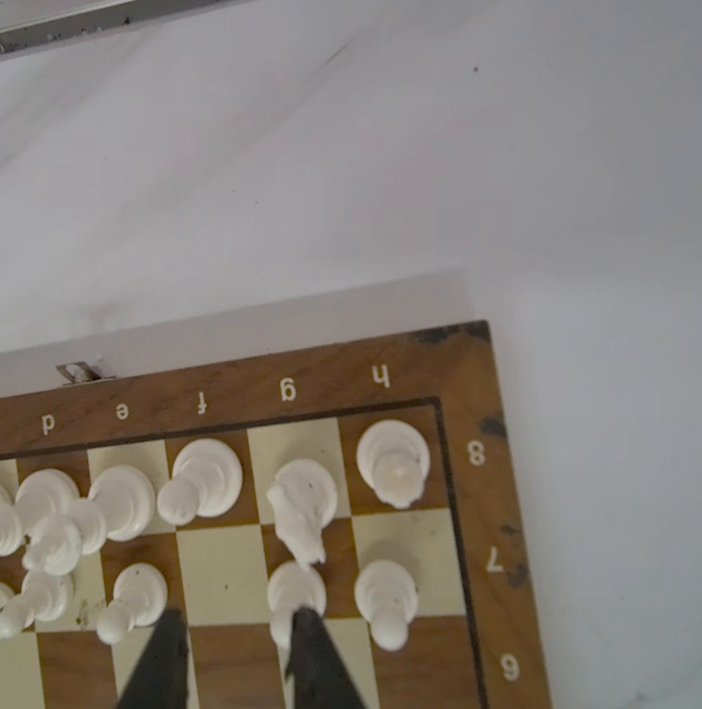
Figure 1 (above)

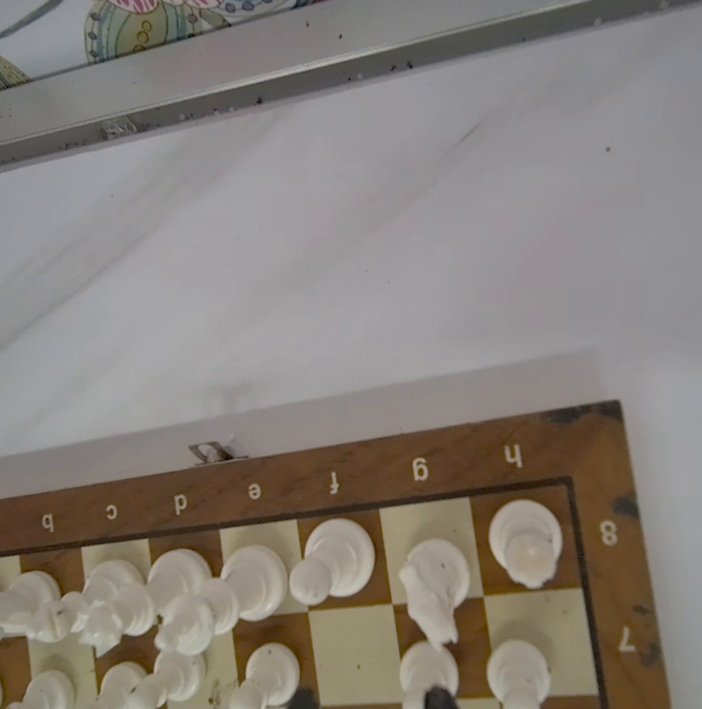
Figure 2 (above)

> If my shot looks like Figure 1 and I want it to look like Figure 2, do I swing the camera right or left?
left
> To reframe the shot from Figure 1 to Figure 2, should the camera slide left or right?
left
